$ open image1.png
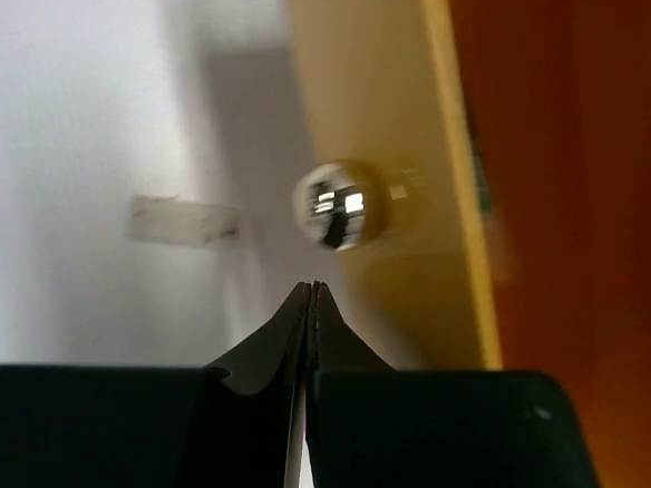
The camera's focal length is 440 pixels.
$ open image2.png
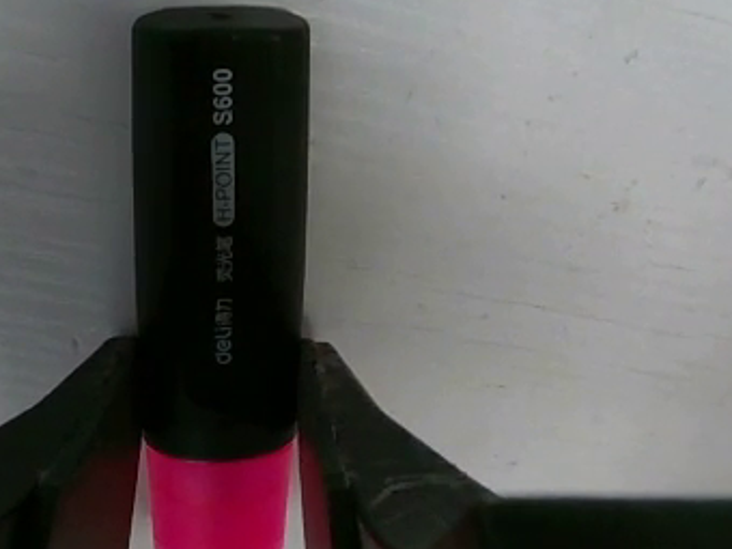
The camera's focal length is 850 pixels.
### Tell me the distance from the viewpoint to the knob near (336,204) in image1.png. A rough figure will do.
roughly 10 cm

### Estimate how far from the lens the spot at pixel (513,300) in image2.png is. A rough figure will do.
roughly 16 cm

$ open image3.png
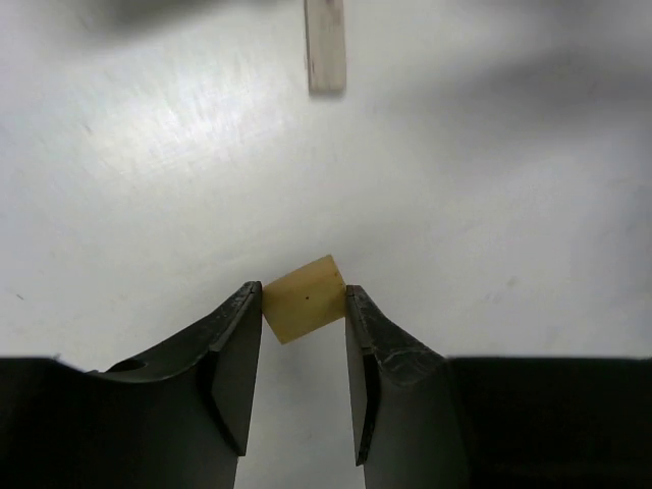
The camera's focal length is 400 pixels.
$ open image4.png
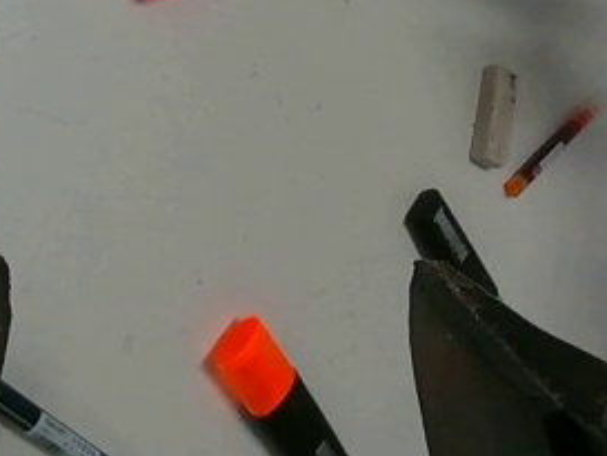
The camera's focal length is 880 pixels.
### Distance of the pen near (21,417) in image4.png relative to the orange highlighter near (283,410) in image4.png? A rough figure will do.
roughly 11 cm

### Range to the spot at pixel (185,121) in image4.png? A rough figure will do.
roughly 33 cm

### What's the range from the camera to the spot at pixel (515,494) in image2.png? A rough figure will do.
roughly 20 cm

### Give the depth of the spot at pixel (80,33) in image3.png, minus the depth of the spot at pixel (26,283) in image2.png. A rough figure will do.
7 cm

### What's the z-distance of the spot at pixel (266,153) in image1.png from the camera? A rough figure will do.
roughly 24 cm

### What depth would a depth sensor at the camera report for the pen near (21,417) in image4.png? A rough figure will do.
roughly 28 cm

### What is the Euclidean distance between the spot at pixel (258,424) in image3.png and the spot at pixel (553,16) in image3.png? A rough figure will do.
roughly 31 cm

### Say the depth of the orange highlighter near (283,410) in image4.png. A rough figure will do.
roughly 36 cm

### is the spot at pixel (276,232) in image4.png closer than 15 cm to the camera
nope

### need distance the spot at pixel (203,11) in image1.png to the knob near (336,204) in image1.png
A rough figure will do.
roughly 17 cm

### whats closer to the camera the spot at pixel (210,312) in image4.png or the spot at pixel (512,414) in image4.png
the spot at pixel (512,414) in image4.png

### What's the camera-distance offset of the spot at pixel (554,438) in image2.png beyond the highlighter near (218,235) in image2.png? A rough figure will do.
roughly 6 cm

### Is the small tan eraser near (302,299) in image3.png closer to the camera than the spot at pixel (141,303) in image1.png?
yep

